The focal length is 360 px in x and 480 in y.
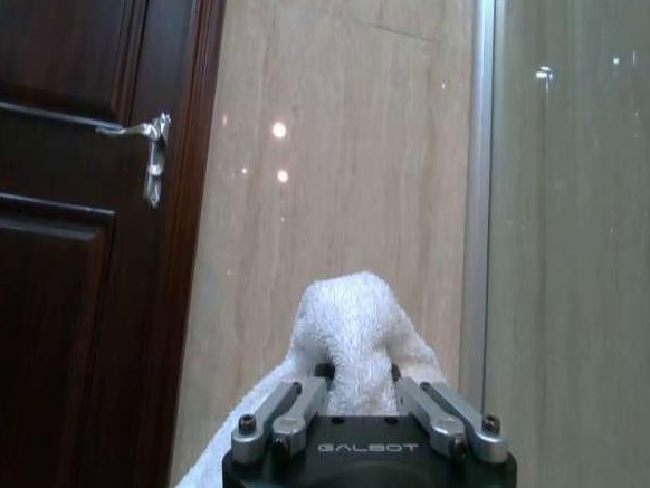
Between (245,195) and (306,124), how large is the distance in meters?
0.158

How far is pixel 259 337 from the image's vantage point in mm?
644

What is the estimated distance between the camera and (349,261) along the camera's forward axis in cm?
68.1

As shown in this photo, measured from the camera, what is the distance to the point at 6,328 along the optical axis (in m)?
0.689

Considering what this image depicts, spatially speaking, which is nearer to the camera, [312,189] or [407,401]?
[407,401]

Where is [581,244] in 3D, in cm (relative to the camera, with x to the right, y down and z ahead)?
(52.1, 0.0, 70.5)

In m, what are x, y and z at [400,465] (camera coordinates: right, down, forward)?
(0.024, 0.053, 0.113)

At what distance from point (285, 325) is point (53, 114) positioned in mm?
577

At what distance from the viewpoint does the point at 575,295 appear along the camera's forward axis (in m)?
0.687

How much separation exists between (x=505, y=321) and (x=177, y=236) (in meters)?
0.612

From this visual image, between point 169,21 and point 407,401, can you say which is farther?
point 169,21

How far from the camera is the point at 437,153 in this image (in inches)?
28.77

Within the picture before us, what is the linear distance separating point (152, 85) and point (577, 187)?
0.912 meters

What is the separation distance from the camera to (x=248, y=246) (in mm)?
663

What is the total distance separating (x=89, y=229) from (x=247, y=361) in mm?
385

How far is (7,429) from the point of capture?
66.9 cm

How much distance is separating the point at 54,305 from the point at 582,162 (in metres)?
1.093

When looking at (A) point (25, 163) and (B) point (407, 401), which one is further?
(A) point (25, 163)

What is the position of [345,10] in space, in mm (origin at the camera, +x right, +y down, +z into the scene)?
(44, -360, 744)

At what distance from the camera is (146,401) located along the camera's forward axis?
0.585 meters

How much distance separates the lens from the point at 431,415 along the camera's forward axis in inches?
5.22
